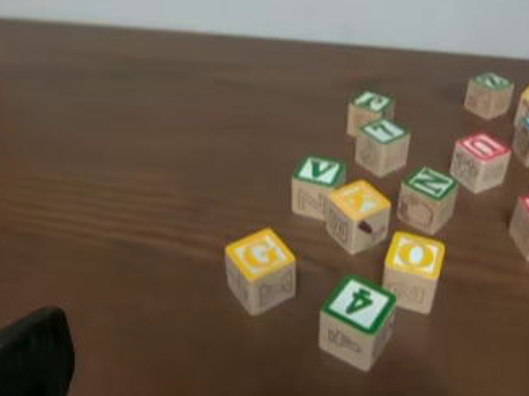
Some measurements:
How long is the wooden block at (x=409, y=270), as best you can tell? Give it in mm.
roughly 41 mm
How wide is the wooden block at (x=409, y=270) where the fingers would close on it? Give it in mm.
roughly 28 mm
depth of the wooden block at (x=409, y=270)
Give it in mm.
roughly 287 mm
